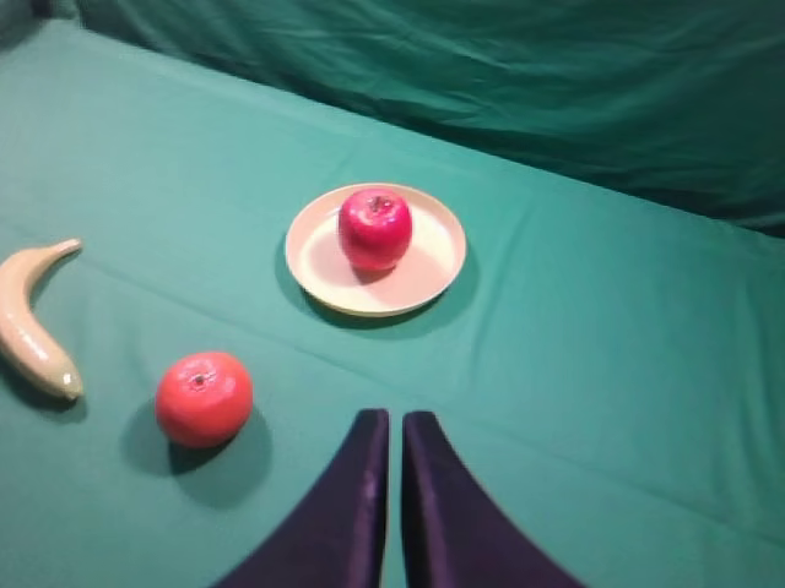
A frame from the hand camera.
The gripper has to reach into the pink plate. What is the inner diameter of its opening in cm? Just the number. 18
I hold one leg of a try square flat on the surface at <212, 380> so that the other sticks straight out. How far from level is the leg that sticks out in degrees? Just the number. 77
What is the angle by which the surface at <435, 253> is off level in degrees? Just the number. 9
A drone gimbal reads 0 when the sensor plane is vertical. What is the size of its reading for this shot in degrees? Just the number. 50
